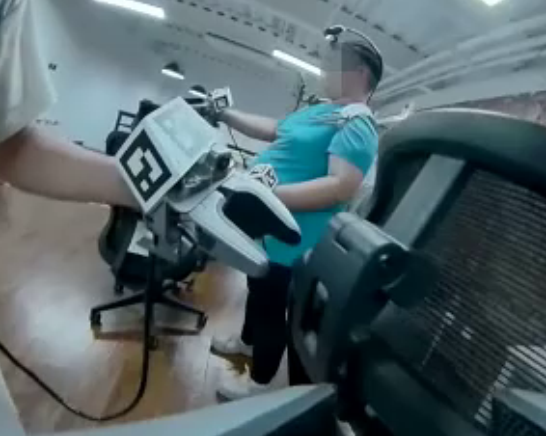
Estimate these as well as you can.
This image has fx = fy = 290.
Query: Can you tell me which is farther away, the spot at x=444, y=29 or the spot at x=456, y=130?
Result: For the spot at x=444, y=29 versus the spot at x=456, y=130, the deeper object is the spot at x=444, y=29.
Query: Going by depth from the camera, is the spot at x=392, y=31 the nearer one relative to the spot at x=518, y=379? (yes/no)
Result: No.
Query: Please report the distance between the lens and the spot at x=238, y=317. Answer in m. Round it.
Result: The camera is separated from the spot at x=238, y=317 by 2.1m.
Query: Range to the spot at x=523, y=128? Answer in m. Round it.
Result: The distance between the camera and the spot at x=523, y=128 comes out to 0.1m.
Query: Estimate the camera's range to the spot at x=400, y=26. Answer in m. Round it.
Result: In camera coordinates, the spot at x=400, y=26 has a depth of 2.8m.
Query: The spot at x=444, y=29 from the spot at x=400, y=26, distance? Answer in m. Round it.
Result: The spot at x=444, y=29 and the spot at x=400, y=26 sit about 0.6m from each other.
